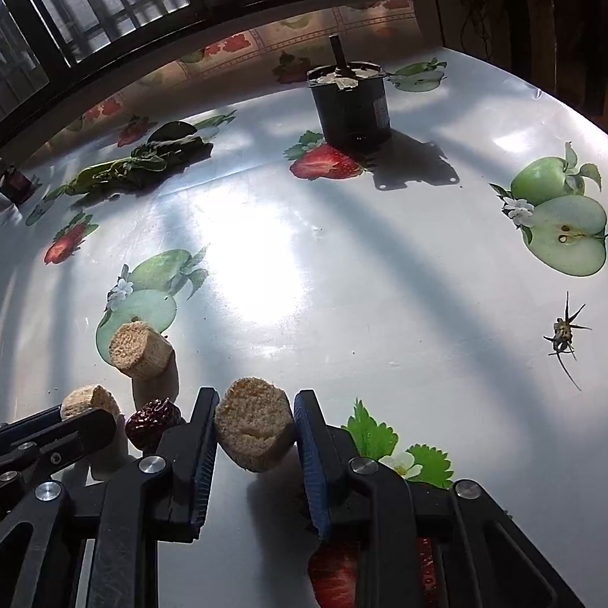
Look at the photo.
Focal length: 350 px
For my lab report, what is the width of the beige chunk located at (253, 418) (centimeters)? 3 cm.
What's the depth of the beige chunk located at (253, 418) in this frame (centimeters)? 10 cm.
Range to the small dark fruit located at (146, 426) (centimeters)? 14 cm.
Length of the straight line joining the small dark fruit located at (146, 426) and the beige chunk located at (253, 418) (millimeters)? 61 mm.
